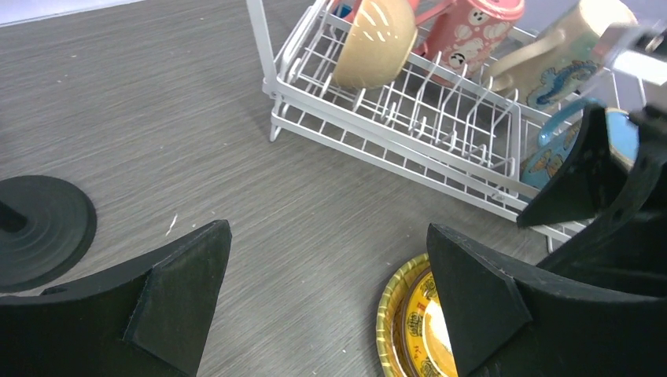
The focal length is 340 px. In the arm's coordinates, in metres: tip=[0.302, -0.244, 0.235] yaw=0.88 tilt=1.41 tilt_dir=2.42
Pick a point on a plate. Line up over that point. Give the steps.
Plate: at (427, 345)
Where the gripper would land: (280, 318)
Offset right in the picture: about 0.138 m
Offset up in the picture: about -0.024 m
Picture right, in the arm's axes = (cos(yaw), sin(yaw)) = (cos(0.88), sin(0.88)) = (0.637, 0.771)
Picture up, in the arm's axes = (-sin(yaw), cos(yaw)) = (-0.771, 0.637)
Move = offset right * picture right + offset up * picture up = 0.138 * (0.637, 0.771) + (-0.024) * (-0.771, 0.637) = (0.106, 0.091) m
Target = tip + move = (0.302, -0.244) + (0.106, 0.091) = (0.408, -0.153) m
Distance to move = sqrt(0.106^2 + 0.091^2) = 0.140 m
Lined up before moving (within 0.02 m)? 0.140 >= 0.02, so no
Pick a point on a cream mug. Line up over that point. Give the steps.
Cream mug: at (545, 70)
Where the gripper would land: (280, 318)
Offset right in the picture: about 0.285 m
Offset up in the picture: about 0.273 m
Picture right, in the arm's axes = (cos(yaw), sin(yaw)) = (cos(0.88), sin(0.88)) = (0.637, 0.771)
Picture up, in the arm's axes = (-sin(yaw), cos(yaw)) = (-0.771, 0.637)
Move = offset right * picture right + offset up * picture up = 0.285 * (0.637, 0.771) + 0.273 * (-0.771, 0.637) = (-0.029, 0.394) m
Target = tip + move = (0.302, -0.244) + (-0.029, 0.394) = (0.273, 0.150) m
Distance to move = sqrt((-0.029)^2 + 0.394^2) = 0.395 m
Lined up before moving (within 0.02 m)? 0.395 >= 0.02, so no
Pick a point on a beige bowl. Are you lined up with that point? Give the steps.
Beige bowl: at (383, 31)
Where the gripper would land: (280, 318)
Offset right in the picture: about 0.060 m
Offset up in the picture: about 0.224 m
Picture right, in the arm's axes = (cos(yaw), sin(yaw)) = (cos(0.88), sin(0.88)) = (0.637, 0.771)
Picture up, in the arm's axes = (-sin(yaw), cos(yaw)) = (-0.771, 0.637)
Move = offset right * picture right + offset up * picture up = 0.060 * (0.637, 0.771) + 0.224 * (-0.771, 0.637) = (-0.134, 0.189) m
Target = tip + move = (0.302, -0.244) + (-0.134, 0.189) = (0.168, -0.055) m
Distance to move = sqrt((-0.134)^2 + 0.189^2) = 0.232 m
Lined up (within 0.02 m)? 0.232 >= 0.02, so no
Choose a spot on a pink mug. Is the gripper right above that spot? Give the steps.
Pink mug: at (473, 25)
Where the gripper would land: (280, 318)
Offset right in the picture: about 0.184 m
Offset up in the picture: about 0.302 m
Picture right, in the arm's axes = (cos(yaw), sin(yaw)) = (cos(0.88), sin(0.88)) = (0.637, 0.771)
Picture up, in the arm's axes = (-sin(yaw), cos(yaw)) = (-0.771, 0.637)
Move = offset right * picture right + offset up * picture up = 0.184 * (0.637, 0.771) + 0.302 * (-0.771, 0.637) = (-0.116, 0.334) m
Target = tip + move = (0.302, -0.244) + (-0.116, 0.334) = (0.186, 0.090) m
Distance to move = sqrt((-0.116)^2 + 0.334^2) = 0.354 m
Lined up (within 0.02 m)? 0.354 >= 0.02, so no
